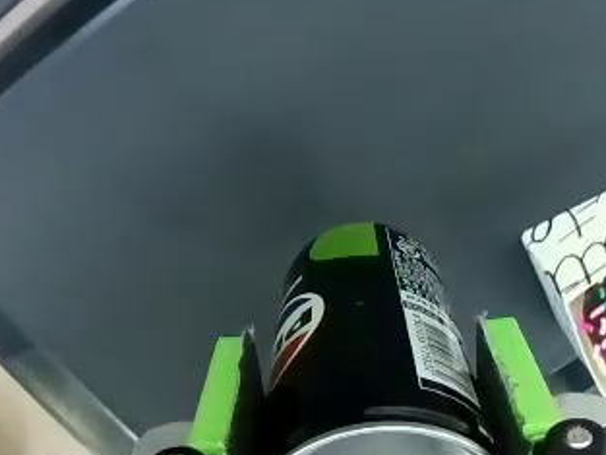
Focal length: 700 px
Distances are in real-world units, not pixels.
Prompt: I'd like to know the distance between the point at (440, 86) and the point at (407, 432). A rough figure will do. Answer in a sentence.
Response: The 3D distance between the point at (440, 86) and the point at (407, 432) comes to 17 cm.

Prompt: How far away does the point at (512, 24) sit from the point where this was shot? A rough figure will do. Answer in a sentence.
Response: The point at (512, 24) is at a depth of 24 cm.

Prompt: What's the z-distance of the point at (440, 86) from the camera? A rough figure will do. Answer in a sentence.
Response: The point at (440, 86) sits 25 cm from the camera.

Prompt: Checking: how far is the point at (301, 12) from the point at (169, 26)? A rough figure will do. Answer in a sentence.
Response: The distance of the point at (301, 12) from the point at (169, 26) is about 5 cm.

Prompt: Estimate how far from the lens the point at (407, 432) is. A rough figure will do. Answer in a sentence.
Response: Along the camera's viewing axis, the point at (407, 432) is 11 cm out.

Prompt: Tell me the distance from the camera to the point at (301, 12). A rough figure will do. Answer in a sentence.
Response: The depth of the point at (301, 12) is 24 cm.

